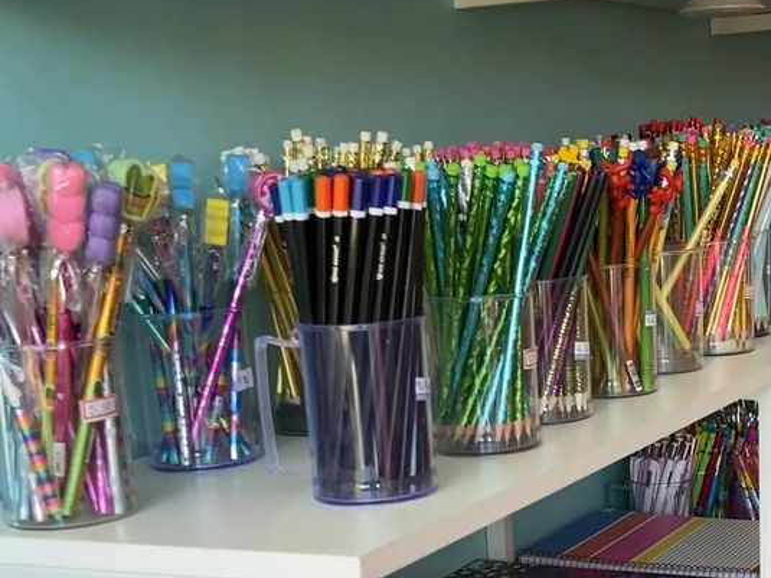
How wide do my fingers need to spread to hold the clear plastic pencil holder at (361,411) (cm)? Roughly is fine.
9
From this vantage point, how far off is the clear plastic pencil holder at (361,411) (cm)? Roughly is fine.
104
